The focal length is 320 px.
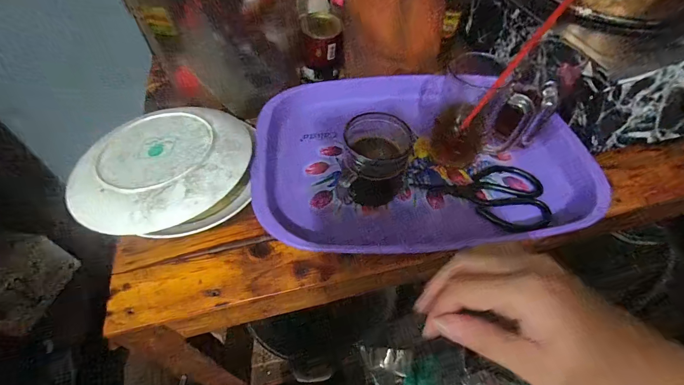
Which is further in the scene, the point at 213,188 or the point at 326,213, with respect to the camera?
the point at 326,213

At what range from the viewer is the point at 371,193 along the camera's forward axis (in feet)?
1.321

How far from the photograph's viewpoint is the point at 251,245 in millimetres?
362

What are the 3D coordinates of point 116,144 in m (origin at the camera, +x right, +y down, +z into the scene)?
(-0.251, -0.054, 0.360)

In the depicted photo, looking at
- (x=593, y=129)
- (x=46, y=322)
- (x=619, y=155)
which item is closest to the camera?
(x=593, y=129)

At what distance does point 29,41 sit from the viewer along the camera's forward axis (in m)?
0.616

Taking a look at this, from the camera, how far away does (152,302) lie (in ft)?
1.049

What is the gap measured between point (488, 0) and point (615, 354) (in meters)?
0.583

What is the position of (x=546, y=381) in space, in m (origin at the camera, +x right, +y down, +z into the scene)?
(0.105, 0.097, 0.166)

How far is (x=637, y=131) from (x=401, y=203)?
1.085 ft

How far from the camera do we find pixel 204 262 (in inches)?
13.59

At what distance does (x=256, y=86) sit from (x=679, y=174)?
606mm

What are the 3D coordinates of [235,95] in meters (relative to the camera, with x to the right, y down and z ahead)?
(-0.155, -0.142, 0.471)

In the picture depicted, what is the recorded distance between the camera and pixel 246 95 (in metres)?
0.483

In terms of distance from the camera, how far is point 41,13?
61.8 cm

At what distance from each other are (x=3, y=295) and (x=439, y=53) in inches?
35.46

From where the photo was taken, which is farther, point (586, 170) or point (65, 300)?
point (65, 300)

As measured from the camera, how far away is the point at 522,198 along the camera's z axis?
401 millimetres

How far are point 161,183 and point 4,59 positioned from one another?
55.9cm

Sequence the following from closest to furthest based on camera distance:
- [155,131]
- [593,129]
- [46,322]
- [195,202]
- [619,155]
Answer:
[195,202] < [155,131] < [593,129] < [619,155] < [46,322]

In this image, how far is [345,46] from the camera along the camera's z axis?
49.4 centimetres

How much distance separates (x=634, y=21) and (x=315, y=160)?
0.469 meters

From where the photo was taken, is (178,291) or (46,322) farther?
(46,322)
